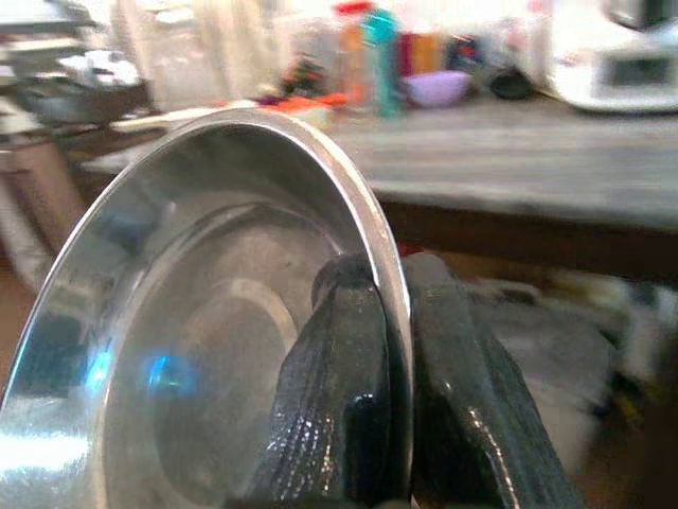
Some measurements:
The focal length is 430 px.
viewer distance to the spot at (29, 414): 154 mm
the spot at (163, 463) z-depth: 151 mm
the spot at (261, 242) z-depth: 155 mm
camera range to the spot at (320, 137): 105 mm
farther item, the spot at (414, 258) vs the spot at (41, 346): the spot at (41, 346)
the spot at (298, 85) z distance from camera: 1136 mm
